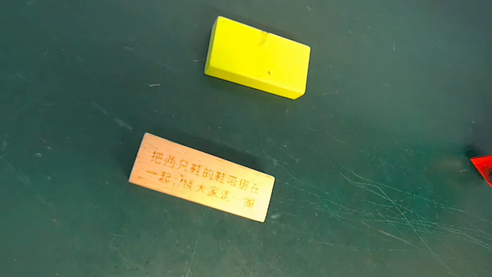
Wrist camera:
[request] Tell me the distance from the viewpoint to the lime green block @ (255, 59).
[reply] Roughly 19 centimeters
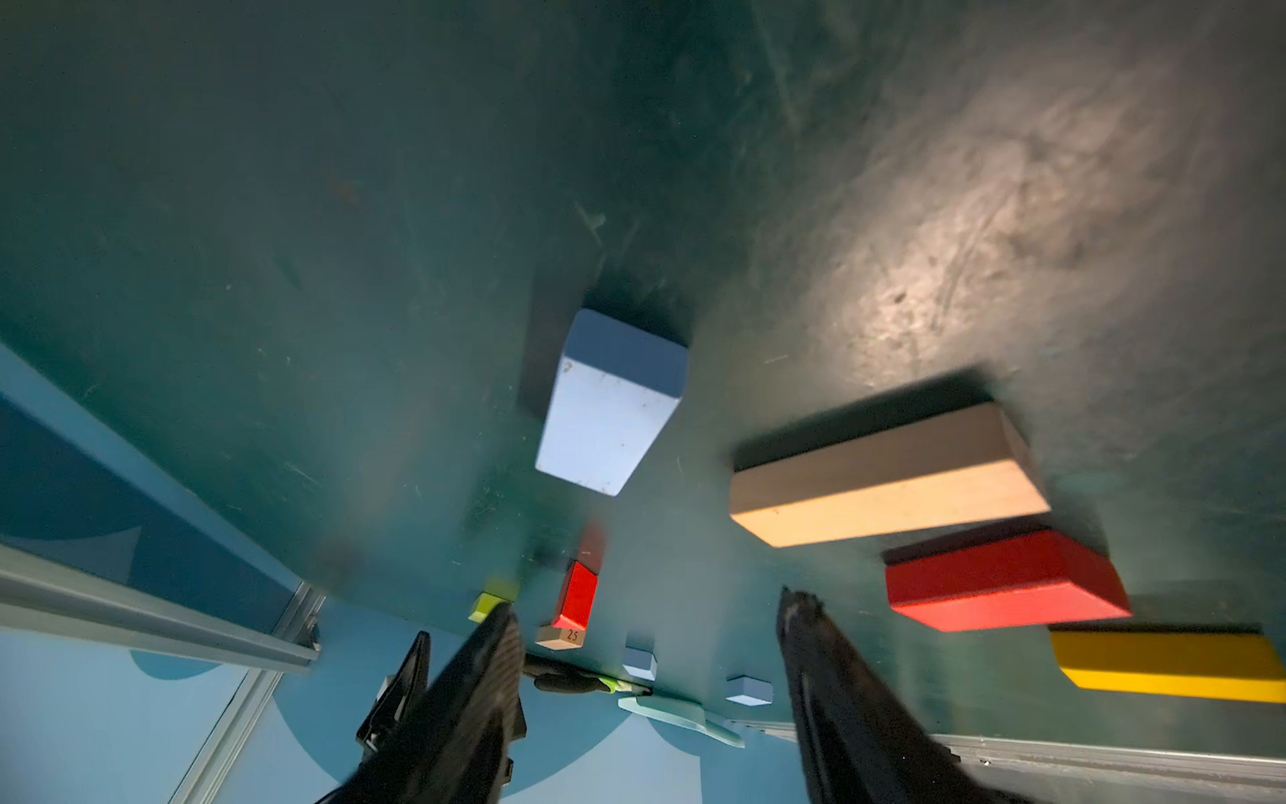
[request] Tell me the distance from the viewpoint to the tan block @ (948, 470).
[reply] Roughly 10 centimeters
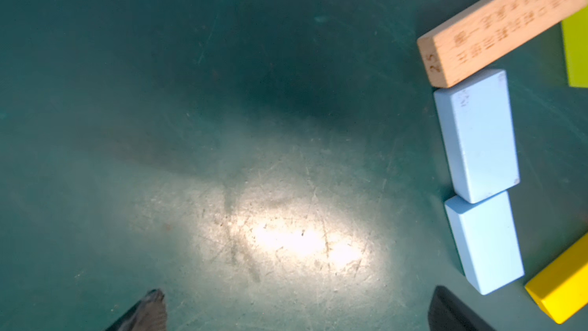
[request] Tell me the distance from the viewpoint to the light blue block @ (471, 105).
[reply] Roughly 13 centimeters
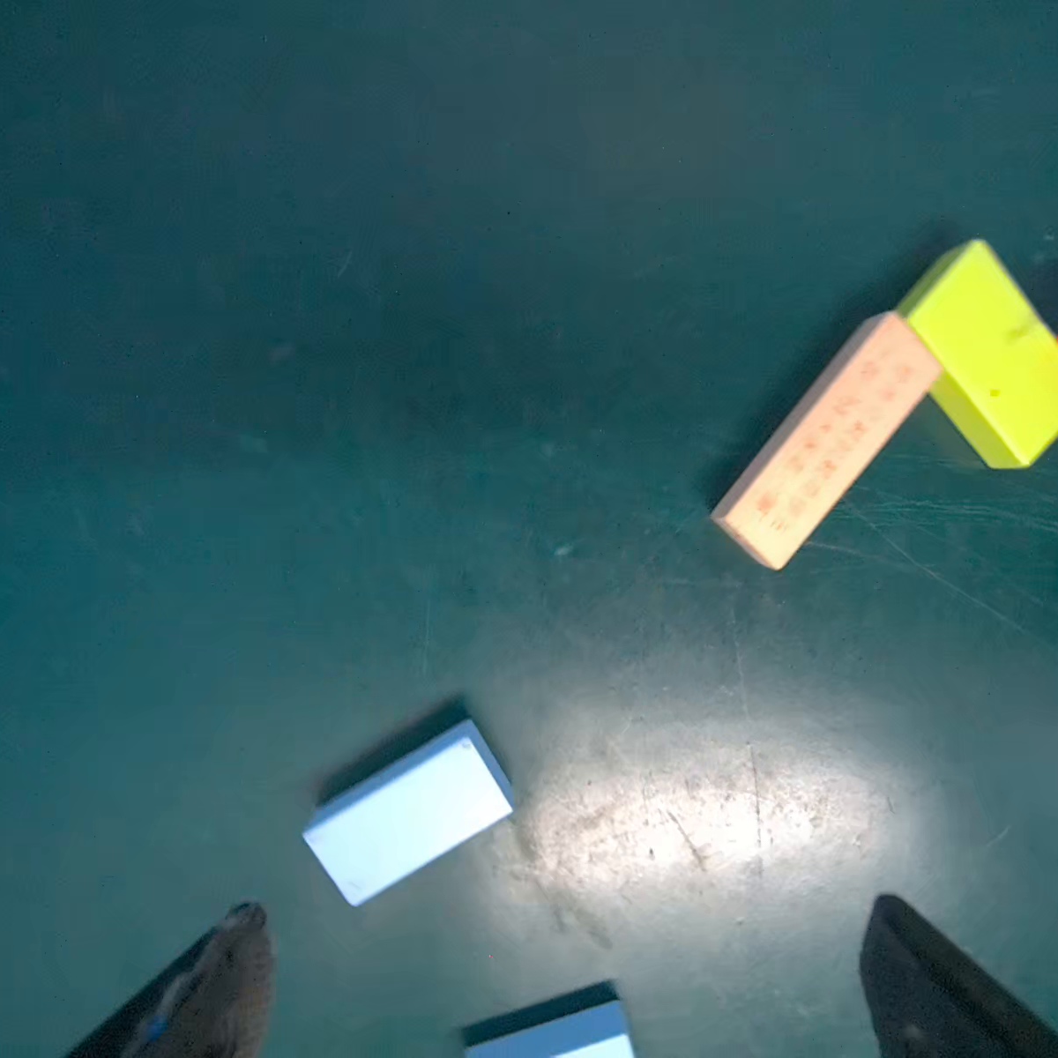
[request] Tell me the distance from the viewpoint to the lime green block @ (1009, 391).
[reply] Roughly 18 centimeters
